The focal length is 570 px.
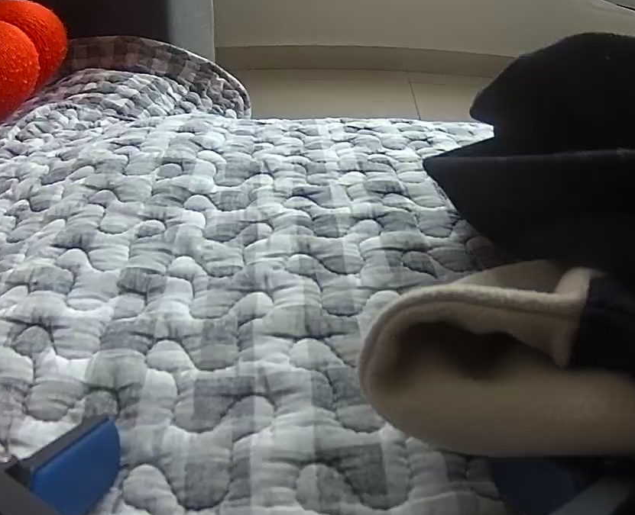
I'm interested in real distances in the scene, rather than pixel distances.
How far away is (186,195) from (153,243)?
4.4cm

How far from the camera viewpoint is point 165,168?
0.282 m

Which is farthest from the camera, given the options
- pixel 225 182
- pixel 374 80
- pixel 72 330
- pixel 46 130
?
pixel 374 80

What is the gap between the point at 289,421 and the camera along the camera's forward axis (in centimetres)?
15.6

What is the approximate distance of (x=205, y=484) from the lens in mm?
137

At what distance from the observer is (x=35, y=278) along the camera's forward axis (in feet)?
0.673

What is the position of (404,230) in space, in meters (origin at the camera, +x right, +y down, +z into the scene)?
(0.037, -0.012, 0.243)

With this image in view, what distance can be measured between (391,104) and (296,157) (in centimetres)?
147.6

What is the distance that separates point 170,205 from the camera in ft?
0.841

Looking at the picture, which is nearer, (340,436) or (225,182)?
(340,436)

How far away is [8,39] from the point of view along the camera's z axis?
0.400m

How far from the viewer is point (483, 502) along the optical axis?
0.133 m

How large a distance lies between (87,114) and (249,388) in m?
0.350

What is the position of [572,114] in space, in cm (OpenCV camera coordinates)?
(7.3, -4.2, 15.0)

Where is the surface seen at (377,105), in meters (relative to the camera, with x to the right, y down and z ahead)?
(0.185, -0.467, 1.709)

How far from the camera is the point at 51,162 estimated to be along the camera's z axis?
11.59 inches

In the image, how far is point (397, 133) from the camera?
13.71 inches

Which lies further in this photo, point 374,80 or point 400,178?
point 374,80

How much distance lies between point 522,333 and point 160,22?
58.6 centimetres

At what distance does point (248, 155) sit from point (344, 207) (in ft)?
0.253

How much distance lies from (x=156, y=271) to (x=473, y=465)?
0.137 meters

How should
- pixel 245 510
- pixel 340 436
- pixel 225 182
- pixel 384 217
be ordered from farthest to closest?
pixel 225 182 → pixel 384 217 → pixel 340 436 → pixel 245 510
